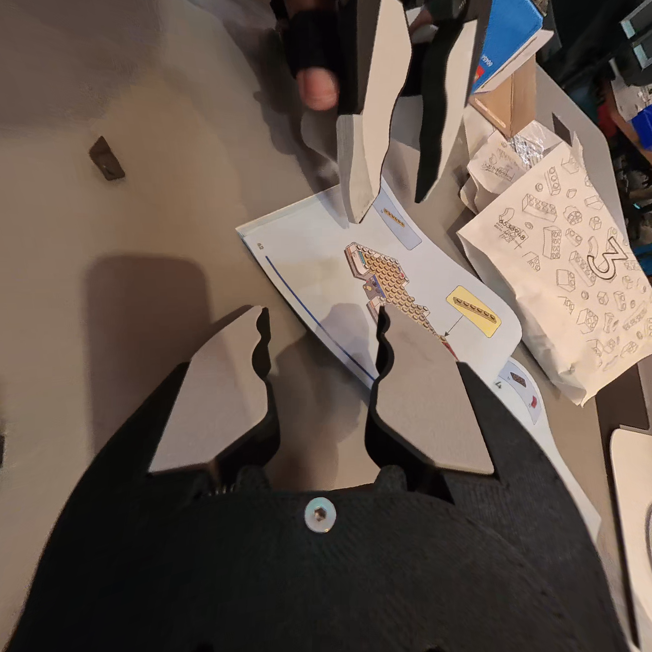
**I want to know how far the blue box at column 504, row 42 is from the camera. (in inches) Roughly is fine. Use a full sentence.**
Seen from the camera, the blue box at column 504, row 42 lies at a depth of 10 inches.

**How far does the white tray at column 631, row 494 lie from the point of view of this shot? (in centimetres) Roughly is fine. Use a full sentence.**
From the lens, the white tray at column 631, row 494 is about 28 centimetres away.

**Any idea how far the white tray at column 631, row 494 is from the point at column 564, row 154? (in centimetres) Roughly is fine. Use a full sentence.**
The white tray at column 631, row 494 and the point at column 564, row 154 are 34 centimetres apart.

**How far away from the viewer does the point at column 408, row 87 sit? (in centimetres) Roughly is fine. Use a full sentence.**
The point at column 408, row 87 appears at a camera distance of 18 centimetres.

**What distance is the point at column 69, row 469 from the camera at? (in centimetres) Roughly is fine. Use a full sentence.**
The distance between the lens and the point at column 69, row 469 is 10 centimetres.

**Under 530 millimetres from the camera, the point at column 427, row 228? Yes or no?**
Yes

